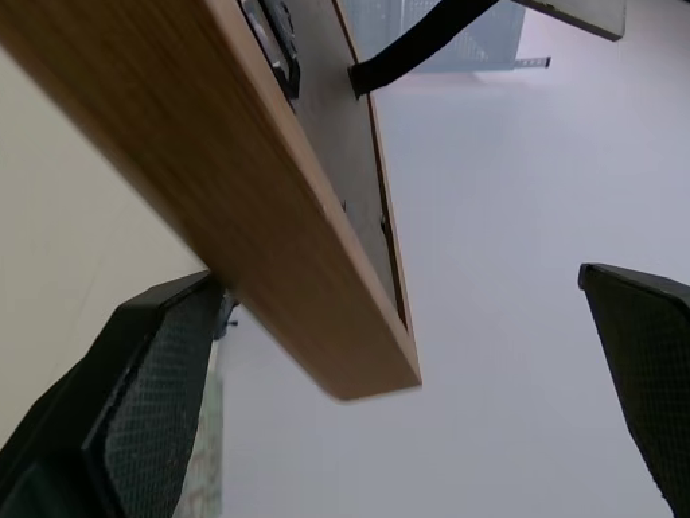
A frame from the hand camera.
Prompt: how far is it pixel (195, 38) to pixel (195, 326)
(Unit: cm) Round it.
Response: Around 4 cm, point to point.

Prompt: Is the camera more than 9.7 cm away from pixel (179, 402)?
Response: No

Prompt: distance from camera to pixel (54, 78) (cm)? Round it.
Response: 7 cm or so.

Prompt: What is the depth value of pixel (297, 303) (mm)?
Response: 101 mm.

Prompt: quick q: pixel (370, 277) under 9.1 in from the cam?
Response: Yes

